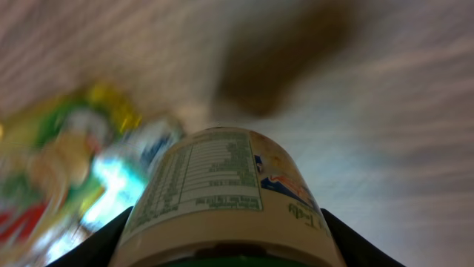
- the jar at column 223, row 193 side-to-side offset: left: 3 millimeters
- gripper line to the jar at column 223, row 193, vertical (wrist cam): up: 29 millimeters
